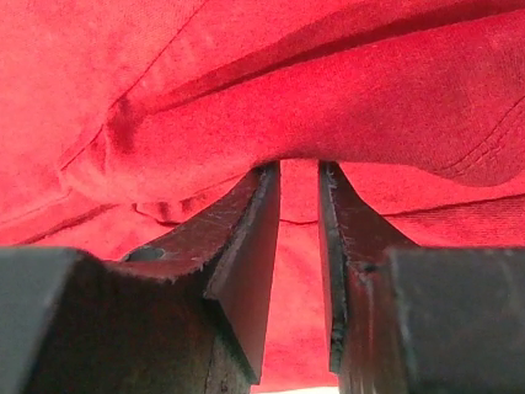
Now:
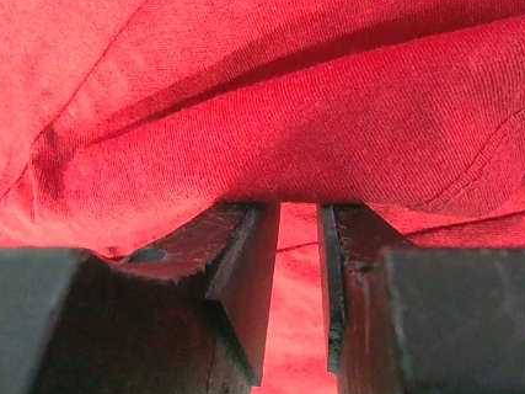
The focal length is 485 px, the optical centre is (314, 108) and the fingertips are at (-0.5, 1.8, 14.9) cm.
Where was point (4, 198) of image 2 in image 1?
[78, 156]
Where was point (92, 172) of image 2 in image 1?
[159, 133]
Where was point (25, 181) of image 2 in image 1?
[99, 141]
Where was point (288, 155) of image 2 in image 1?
[335, 119]
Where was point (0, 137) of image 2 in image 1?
[78, 106]
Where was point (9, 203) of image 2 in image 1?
[83, 160]
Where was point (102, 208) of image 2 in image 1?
[166, 161]
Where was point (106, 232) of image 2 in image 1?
[167, 183]
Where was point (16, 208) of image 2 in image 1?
[89, 164]
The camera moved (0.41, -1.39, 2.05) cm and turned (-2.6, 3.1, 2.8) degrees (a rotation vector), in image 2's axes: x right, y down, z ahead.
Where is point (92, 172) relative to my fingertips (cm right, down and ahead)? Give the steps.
In image 1: (159, 133)
Lens distortion: small
With the camera's turn undone = (159, 133) rotated by (2.6, -3.1, -2.8) degrees = (131, 120)
Disparity in y = 120 − 172 = -52 px
Pixels from centre = 120 − 108 = 12 px
Depth = (focal length × move down − pixels from centre × move ahead) / disparity = (485 × (-1.39) − 12 × 2.05) / (-52) = (-674.15 − 24.6) / (-52) = -698.75 / (-52) = 13.4 cm
Right of the camera = (x − centre x) × depth / focal length = (92 − 314) × 13.4 / 485 = -6.1 cm
Down from the camera = (y − centre y) × depth / focal length = (172 − 108) × 13.4 / 485 = 1.8 cm
From the fingertips = (right, down, depth) − fingertips = (-6.1, 1.8, 13.4) − (-0.5, 1.8, 14.9) = (-5.6, 0.0, -1.5) cm
Would closing now pinch that exact spot? no
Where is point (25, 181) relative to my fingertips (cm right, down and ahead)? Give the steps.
In image 1: (99, 141)
Lens distortion: small
With the camera's turn undone = (99, 141) rotated by (2.6, -3.1, -2.8) degrees = (69, 131)
Disparity in y = 131 − 181 = -50 px
Pixels from centre = 131 − 108 = 23 px
Depth = (focal length × move down − pixels from centre × move ahead) / disparity = (485 × (-1.39) − 23 × 2.05) / (-50) = (-674.15 − 47.15) / (-50) = -721.3 / (-50) = 14.4 cm
Right of the camera = (x − centre x) × depth / focal length = (25 − 314) × 14.4 / 485 = -8.6 cm
Down from the camera = (y − centre y) × depth / focal length = (181 − 108) × 14.4 / 485 = 2.2 cm
From the fingertips = (right, down, depth) − fingertips = (-8.6, 2.2, 14.4) − (-0.5, 1.8, 14.9) = (-8.1, 0.4, -0.5) cm
Would closing now pinch that exact spot? no
